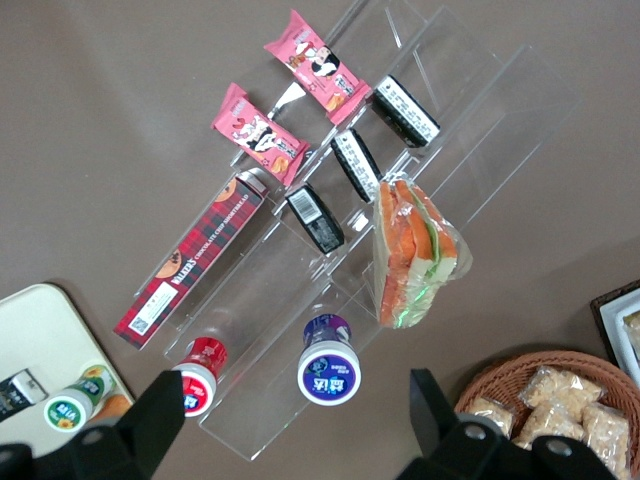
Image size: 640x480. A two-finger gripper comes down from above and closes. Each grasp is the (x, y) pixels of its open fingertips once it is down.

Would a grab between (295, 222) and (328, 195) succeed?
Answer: Yes

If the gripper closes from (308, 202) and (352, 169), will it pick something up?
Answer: No

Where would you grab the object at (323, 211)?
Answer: [[299, 247], [326, 175]]

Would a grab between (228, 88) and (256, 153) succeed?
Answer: No

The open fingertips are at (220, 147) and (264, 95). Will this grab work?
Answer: Yes

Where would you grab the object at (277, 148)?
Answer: [[220, 142], [265, 100]]

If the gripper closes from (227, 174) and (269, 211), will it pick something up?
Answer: No

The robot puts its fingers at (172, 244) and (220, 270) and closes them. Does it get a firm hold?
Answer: Yes

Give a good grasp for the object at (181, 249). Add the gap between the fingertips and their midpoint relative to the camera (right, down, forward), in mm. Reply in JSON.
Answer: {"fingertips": [[172, 242], [215, 276]], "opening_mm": 64, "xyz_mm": [-156, 23, 461]}

